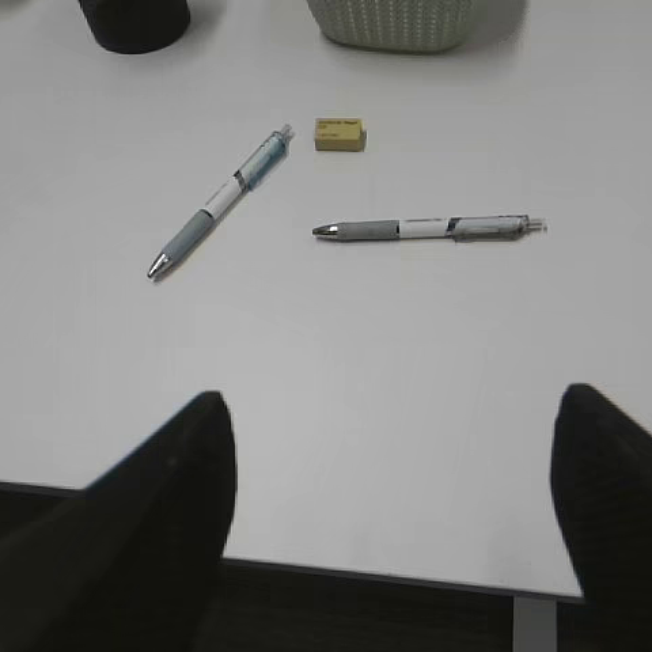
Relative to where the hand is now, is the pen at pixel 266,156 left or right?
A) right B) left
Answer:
B
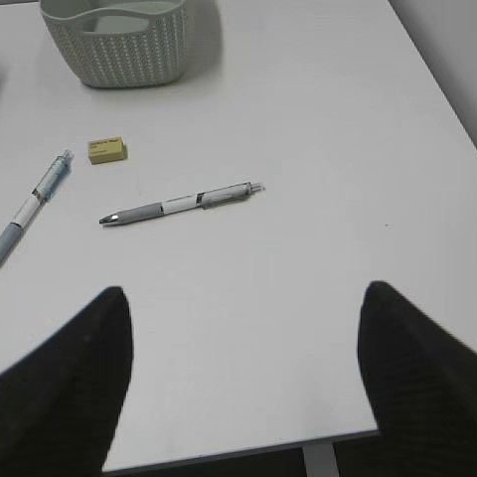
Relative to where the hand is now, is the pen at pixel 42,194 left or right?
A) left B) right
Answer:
A
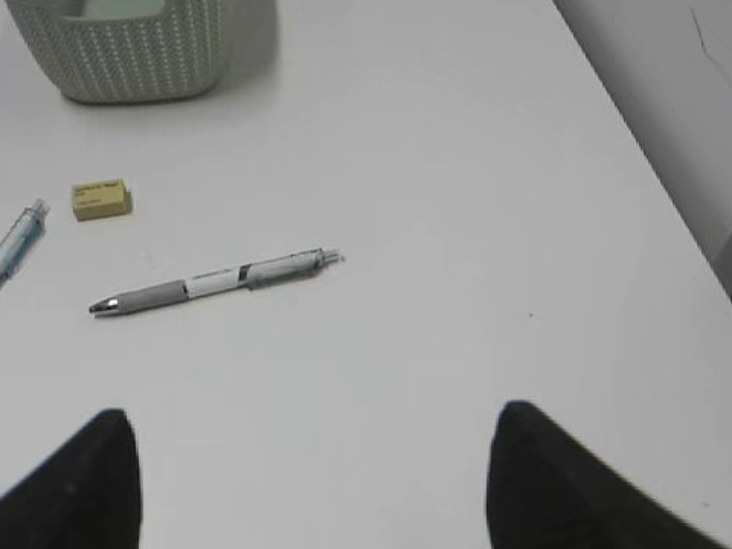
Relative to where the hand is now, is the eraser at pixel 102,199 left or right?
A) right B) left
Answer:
B
